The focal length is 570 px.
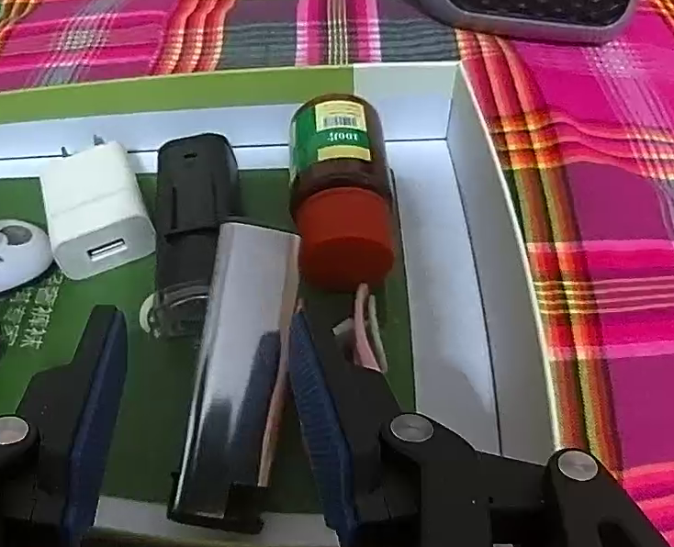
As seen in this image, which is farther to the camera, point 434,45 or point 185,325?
point 434,45

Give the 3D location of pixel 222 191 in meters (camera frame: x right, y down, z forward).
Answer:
(-0.034, -0.024, 0.165)

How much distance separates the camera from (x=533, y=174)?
196 mm

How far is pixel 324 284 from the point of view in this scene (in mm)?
159

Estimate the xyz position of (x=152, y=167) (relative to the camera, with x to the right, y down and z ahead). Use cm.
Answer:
(-6.7, -3.8, 19.6)

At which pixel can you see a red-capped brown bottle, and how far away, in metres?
(340, 198), 0.152 metres

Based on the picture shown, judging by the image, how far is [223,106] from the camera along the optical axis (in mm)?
185

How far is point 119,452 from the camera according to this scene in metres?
0.139

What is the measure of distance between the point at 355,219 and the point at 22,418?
0.320ft

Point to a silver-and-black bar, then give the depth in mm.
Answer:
(239, 377), 117 mm

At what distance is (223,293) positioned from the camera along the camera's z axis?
5.00 inches

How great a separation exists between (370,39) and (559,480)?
8.58 inches

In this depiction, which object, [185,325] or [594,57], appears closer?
[185,325]

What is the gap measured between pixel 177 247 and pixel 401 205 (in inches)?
2.99

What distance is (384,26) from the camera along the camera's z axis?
9.66 inches

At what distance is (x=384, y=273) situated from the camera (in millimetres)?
156

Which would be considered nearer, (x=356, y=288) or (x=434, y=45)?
(x=356, y=288)

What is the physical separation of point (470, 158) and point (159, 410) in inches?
4.72

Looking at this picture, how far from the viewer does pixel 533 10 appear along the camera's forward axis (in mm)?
223
